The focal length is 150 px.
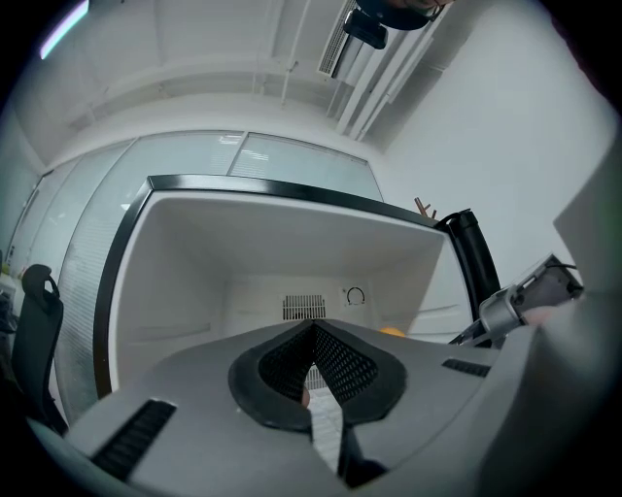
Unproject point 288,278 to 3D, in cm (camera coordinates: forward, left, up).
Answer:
(29.8, 4.9, -6.3)

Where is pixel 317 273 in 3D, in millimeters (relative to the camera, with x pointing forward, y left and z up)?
(291, -11, -51)

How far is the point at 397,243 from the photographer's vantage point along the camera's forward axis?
7.51 inches

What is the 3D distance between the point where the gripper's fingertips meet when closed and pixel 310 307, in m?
0.190

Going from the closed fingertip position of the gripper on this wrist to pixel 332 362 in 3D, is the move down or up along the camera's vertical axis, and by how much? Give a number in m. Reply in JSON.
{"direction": "down", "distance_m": 0.021}

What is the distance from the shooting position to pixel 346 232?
0.164m

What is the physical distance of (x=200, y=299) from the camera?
0.562 ft

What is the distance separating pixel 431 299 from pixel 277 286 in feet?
0.924

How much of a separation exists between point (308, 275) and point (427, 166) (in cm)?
122.9

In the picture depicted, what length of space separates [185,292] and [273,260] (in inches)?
5.04

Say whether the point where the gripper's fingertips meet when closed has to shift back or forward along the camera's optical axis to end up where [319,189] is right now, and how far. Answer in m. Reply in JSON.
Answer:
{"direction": "forward", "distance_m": 0.030}

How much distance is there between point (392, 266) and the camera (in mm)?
280

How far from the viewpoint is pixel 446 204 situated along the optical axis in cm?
72.5

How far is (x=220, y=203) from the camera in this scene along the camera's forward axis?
111mm

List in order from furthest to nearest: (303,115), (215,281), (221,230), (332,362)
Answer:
(303,115)
(215,281)
(221,230)
(332,362)

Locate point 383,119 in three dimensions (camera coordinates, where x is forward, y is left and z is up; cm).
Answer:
(124.4, -80.5, 144.8)

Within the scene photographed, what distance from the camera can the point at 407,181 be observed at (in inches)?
40.81

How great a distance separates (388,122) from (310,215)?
1.891 metres

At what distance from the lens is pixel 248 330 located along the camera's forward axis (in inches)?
9.35

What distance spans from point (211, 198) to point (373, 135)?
1.999m

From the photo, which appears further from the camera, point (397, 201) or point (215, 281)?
point (397, 201)

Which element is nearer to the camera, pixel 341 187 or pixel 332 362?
pixel 332 362

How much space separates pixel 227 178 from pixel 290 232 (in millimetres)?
83

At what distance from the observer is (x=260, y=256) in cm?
20.5

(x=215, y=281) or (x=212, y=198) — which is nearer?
(x=212, y=198)

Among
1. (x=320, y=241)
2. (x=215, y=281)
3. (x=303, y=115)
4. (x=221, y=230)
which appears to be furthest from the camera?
(x=303, y=115)

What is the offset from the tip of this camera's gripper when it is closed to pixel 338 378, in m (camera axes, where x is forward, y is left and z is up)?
(-0.037, -0.009, -0.029)
